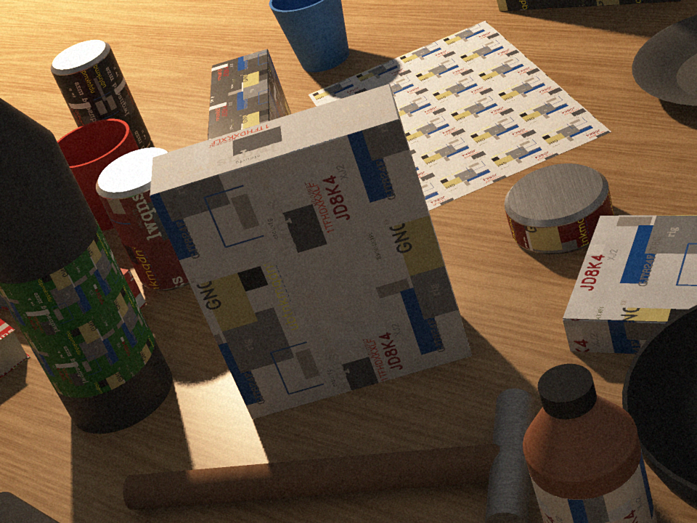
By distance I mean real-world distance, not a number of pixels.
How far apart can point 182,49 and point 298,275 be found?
731 mm

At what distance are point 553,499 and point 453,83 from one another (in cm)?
65.7

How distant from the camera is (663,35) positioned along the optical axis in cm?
119.5

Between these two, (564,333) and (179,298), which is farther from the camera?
(179,298)

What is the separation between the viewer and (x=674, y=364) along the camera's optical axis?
2.640 ft

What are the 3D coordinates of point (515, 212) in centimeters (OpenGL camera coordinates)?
(13.4, 3.9, -101.0)

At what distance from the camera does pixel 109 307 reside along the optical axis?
3.091 ft

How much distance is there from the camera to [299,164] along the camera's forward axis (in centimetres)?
83.3

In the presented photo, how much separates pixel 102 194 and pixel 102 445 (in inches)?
8.82

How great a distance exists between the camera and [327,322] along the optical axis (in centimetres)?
90.9

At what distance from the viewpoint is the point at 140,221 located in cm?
107.9

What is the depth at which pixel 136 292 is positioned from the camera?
43.68 inches

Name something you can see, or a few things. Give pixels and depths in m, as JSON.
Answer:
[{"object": "can", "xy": [557, 208], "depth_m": 0.998}]

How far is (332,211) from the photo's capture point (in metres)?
0.856

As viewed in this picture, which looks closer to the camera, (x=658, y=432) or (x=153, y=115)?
(x=658, y=432)

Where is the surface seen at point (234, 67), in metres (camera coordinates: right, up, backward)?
(-0.112, 0.191, -1.237)

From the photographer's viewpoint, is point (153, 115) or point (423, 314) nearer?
point (423, 314)

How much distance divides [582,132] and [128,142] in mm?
435
